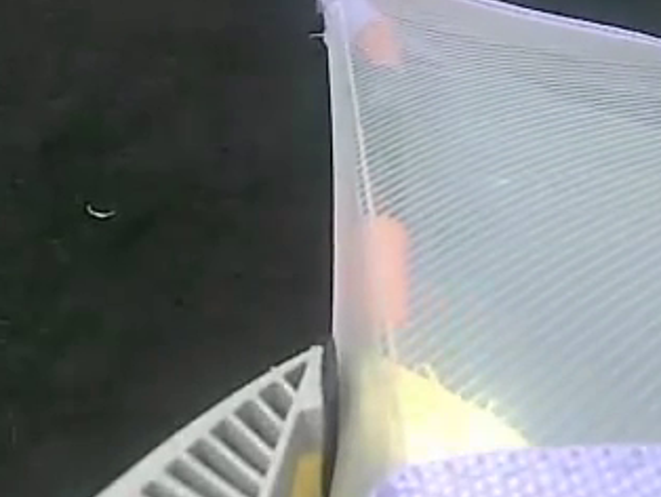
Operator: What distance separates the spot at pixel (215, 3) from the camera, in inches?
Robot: Approx. 10.9 inches.
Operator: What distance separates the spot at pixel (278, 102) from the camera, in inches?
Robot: Approx. 10.4 inches.
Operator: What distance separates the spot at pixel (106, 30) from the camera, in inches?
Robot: Approx. 10.5 inches.
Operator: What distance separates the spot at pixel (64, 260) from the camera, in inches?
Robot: Approx. 9.3 inches.
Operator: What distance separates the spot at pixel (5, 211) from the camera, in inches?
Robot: Approx. 9.4 inches.
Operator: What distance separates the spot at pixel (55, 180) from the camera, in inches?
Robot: Approx. 9.6 inches.
